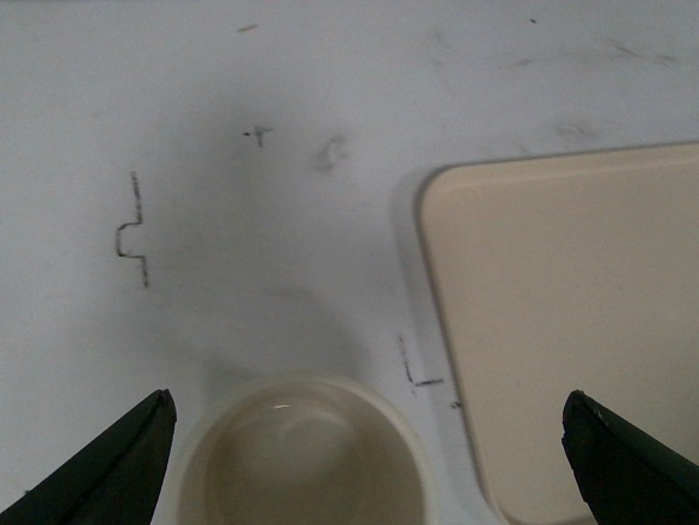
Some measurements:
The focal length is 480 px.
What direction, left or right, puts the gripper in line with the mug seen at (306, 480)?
Left
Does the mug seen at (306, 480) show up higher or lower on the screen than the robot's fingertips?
Lower
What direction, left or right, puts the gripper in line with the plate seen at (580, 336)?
Right
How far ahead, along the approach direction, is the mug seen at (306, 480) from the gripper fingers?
Approximately 8.4cm
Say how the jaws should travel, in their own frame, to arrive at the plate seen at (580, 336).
Right: 14.6cm / down: 9.2cm / forward: 15.2cm
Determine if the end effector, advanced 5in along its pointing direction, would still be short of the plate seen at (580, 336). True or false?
True
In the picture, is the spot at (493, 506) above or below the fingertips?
Below
